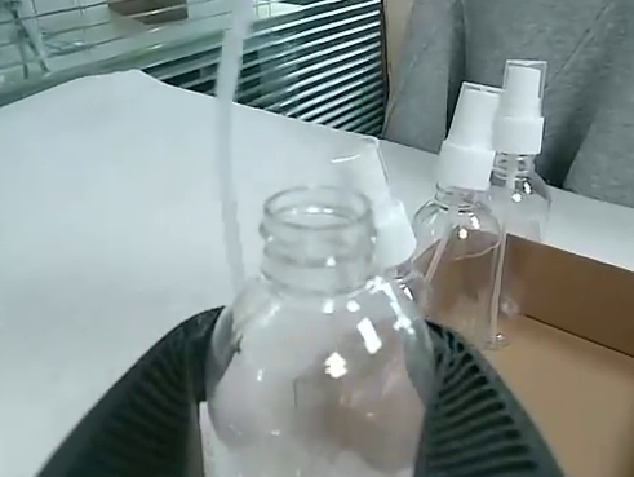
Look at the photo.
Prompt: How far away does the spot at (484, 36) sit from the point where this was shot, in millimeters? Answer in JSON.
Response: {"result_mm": 466}

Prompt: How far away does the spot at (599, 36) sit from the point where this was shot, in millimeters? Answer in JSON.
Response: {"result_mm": 401}

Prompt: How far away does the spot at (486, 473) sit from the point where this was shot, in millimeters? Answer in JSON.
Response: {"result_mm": 83}

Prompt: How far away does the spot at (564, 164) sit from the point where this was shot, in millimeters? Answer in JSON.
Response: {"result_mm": 466}

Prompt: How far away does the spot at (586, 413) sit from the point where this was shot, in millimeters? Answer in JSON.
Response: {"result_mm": 276}

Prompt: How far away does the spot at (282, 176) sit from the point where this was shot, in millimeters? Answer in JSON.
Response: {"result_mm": 518}

